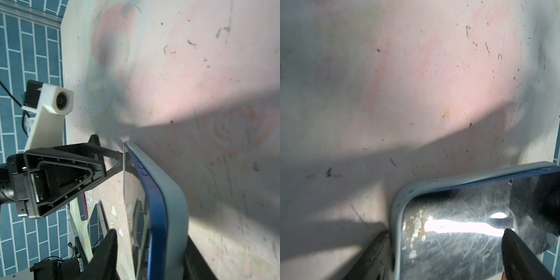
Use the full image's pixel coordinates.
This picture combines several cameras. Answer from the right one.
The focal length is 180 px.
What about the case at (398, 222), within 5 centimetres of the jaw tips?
Yep.
